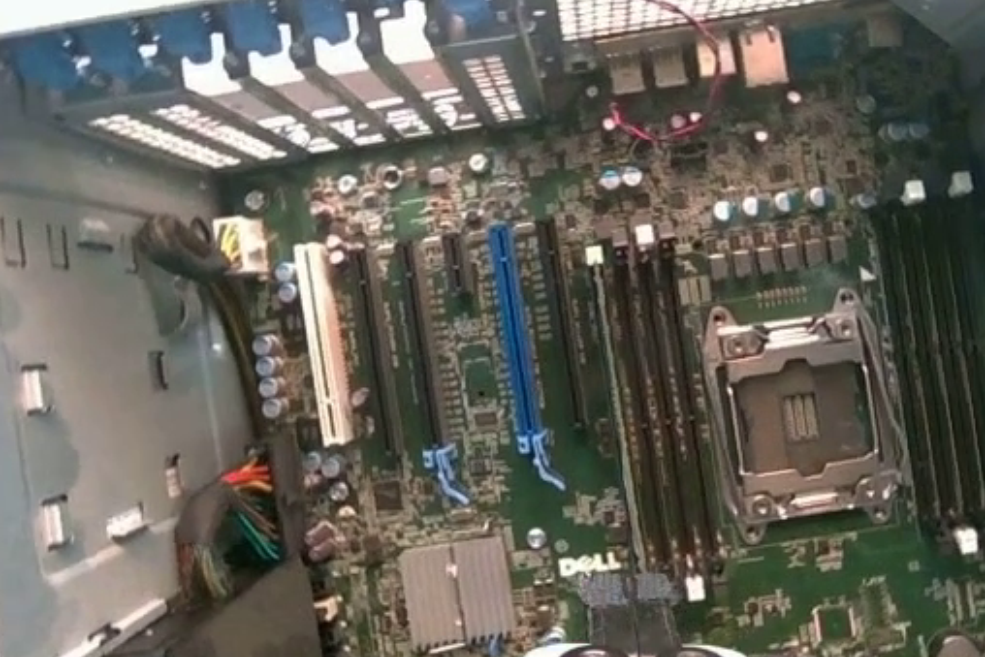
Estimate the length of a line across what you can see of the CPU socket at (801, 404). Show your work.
Physical size ≈ 8.4 cm
Endpoints: (790, 319), (817, 513)
Size in the image = √((817 - 790)² + (513 - 319)²) = 196 px
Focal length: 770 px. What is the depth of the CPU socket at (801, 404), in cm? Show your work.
Depth = focal length × physical size / size in the image = 770 × 8.4 / 196 = 33.0 cm
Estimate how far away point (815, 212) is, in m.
0.33
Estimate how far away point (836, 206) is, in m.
0.33
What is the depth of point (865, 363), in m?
0.33
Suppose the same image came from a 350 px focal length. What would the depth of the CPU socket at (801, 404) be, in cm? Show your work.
Depth = focal length × physical size / size in the image = 350 × 8.4 / 196 = 15.0 cm
